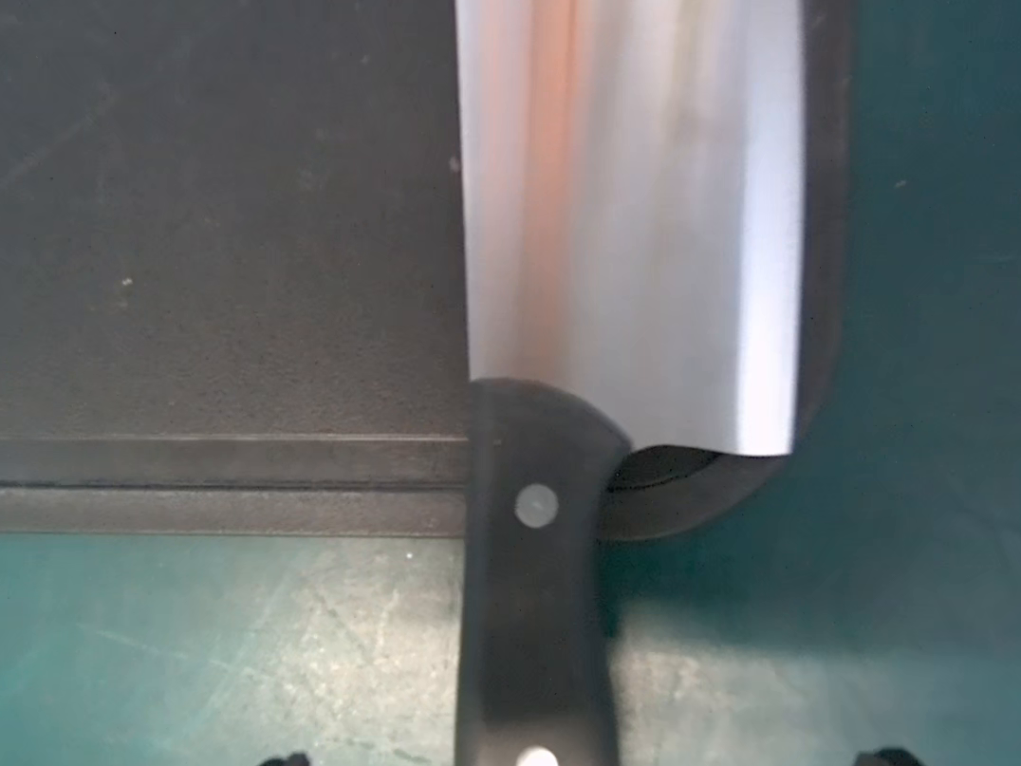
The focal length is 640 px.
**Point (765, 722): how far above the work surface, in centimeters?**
0

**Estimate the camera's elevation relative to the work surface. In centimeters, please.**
14

